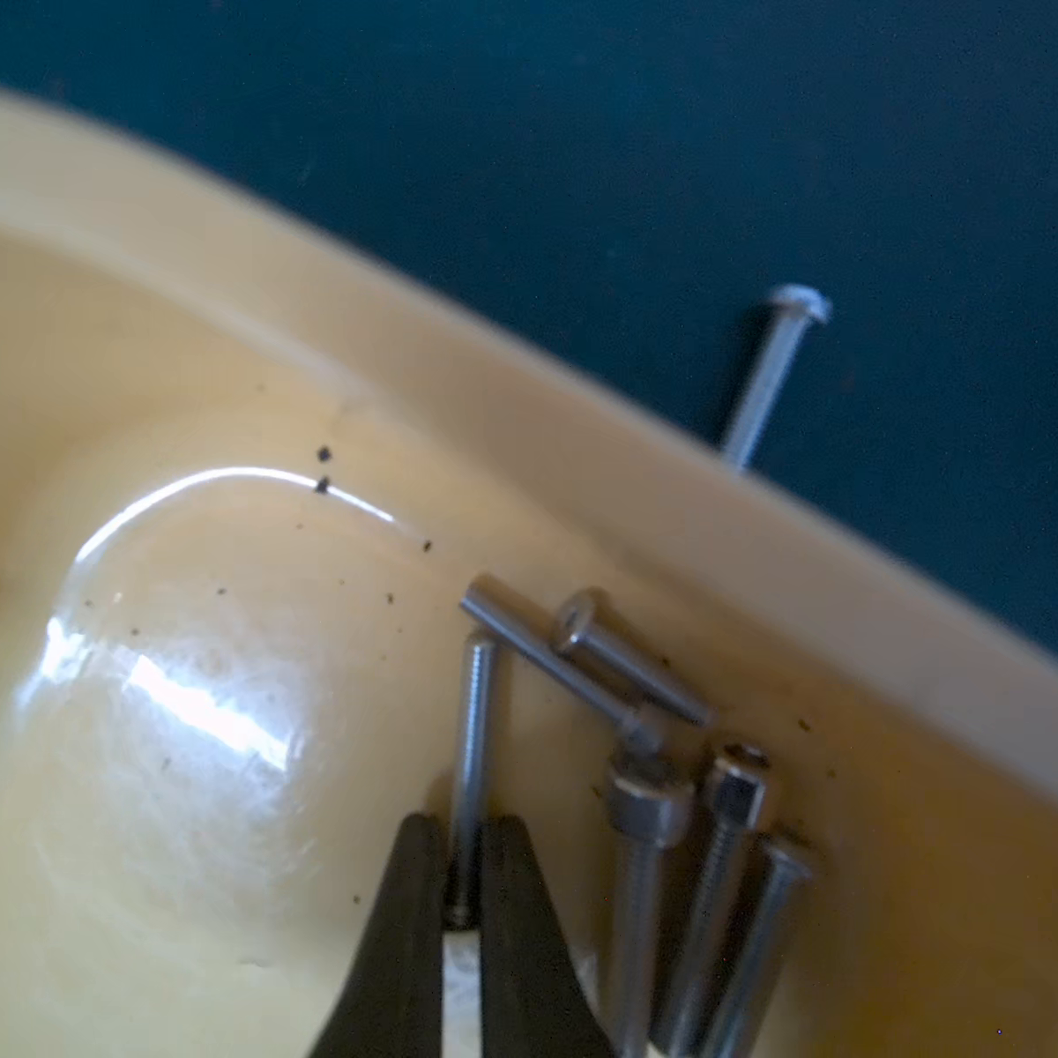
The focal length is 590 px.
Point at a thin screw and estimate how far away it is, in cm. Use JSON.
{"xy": [480, 644], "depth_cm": 9.1}
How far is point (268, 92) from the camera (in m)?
0.09
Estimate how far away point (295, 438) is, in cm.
9.0
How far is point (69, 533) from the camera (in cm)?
8.9
